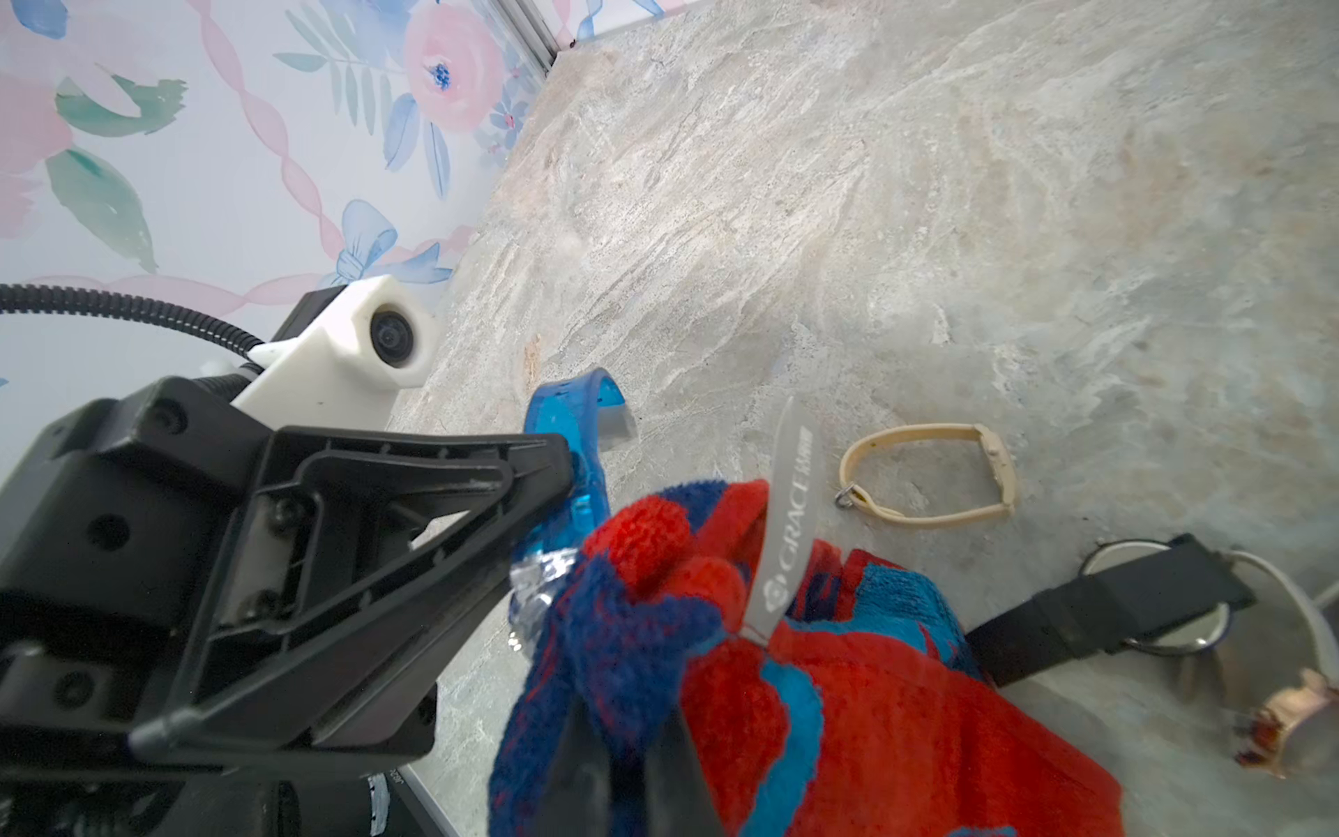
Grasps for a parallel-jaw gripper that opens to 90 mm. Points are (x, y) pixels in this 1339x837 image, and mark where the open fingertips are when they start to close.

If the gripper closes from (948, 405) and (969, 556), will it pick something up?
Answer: Yes

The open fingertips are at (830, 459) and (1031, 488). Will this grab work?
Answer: Yes

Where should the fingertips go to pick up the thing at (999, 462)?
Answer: [[864, 412], [995, 558]]

